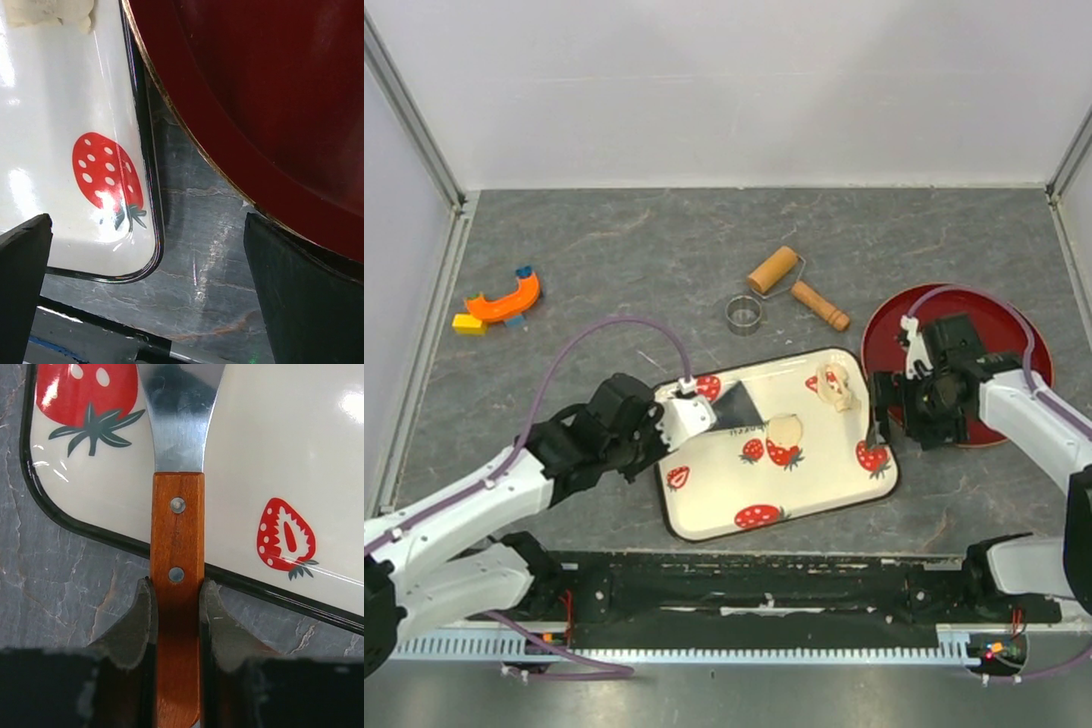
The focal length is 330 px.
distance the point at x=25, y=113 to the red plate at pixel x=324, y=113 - 14.3 centimeters.
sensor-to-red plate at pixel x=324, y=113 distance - 14.0 centimeters.
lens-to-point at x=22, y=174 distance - 19.1 centimeters.
